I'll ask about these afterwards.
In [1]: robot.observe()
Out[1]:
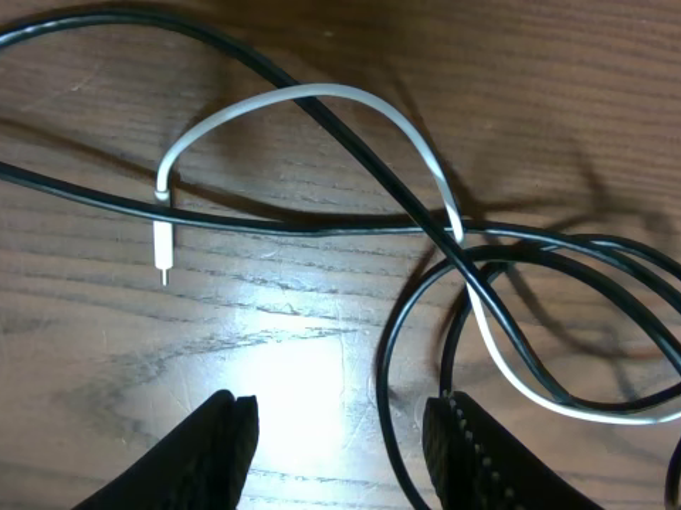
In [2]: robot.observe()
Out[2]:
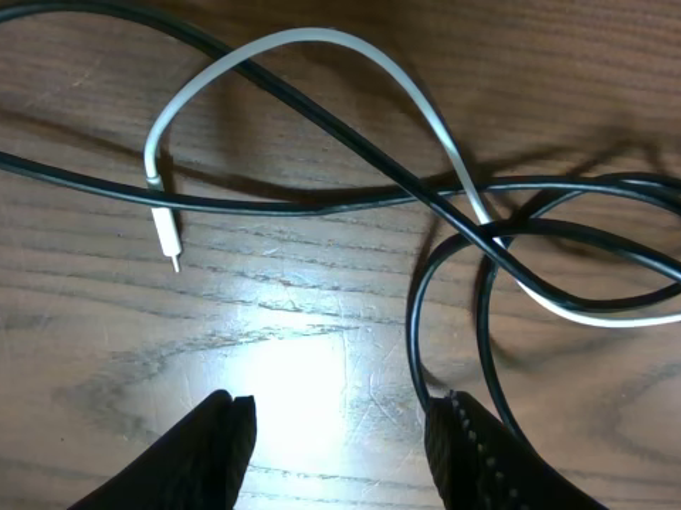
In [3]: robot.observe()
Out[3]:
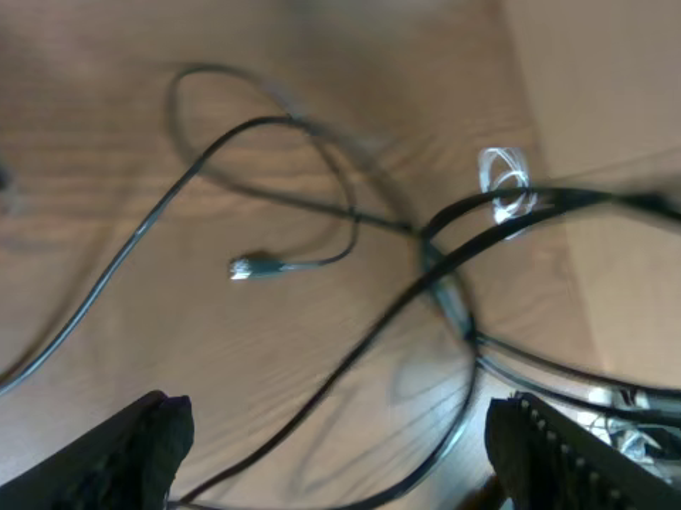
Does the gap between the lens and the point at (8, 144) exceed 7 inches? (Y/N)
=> Y
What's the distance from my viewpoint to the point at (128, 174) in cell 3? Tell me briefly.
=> In camera coordinates, the point at (128, 174) in cell 3 has a depth of 12.4 inches.
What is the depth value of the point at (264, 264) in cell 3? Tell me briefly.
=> The z-distance from the camera to the point at (264, 264) in cell 3 is 15.0 inches.
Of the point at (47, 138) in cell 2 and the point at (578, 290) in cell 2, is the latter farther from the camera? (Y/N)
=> Y
